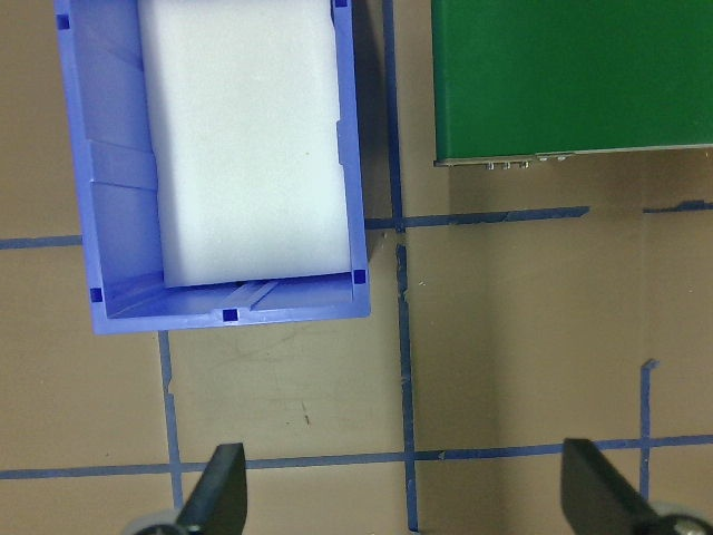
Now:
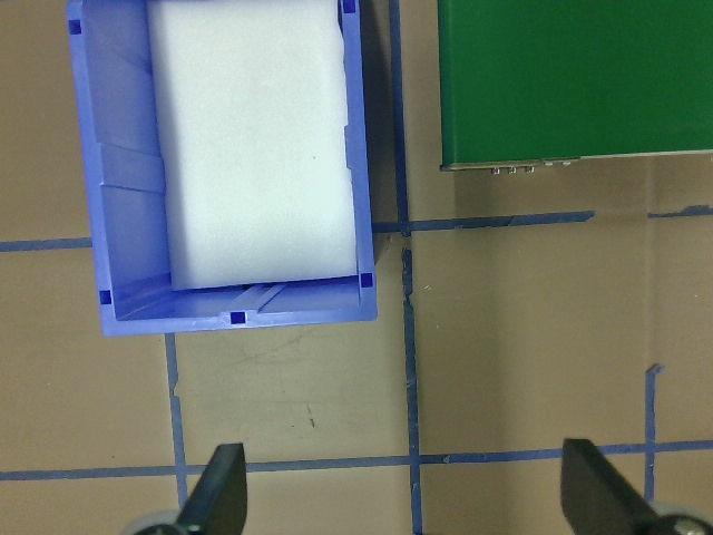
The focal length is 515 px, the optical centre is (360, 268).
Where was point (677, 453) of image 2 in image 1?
[672, 448]
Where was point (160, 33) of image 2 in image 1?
[151, 28]
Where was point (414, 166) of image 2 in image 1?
[408, 162]
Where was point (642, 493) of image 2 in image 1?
[638, 490]
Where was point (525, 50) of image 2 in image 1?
[519, 44]
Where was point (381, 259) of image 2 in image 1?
[375, 255]
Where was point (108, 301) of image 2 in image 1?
[99, 299]
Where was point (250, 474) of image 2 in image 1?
[248, 473]
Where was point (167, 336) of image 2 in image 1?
[161, 333]
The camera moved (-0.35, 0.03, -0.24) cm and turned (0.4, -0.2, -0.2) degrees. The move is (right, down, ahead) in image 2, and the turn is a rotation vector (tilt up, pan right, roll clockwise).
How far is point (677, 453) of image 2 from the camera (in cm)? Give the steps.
Match in image 1: (672, 448)
Lens distortion: small
Corrected for the turn = (672, 448) rotated by (-0.4, 0.2, 0.2) degrees = (675, 454)
Disparity in x = 675 - 677 = -2 px, too small to triangulate
Depth by eye: about 52.1 cm
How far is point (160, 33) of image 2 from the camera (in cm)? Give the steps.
Match in image 1: (151, 28)
Lens distortion: small
Corrected for the turn = (151, 28) rotated by (-0.4, 0.2, 0.2) degrees = (155, 32)
Disparity in x = 155 - 160 = -5 px, too small to triangulate
Depth by eye: about 45.7 cm
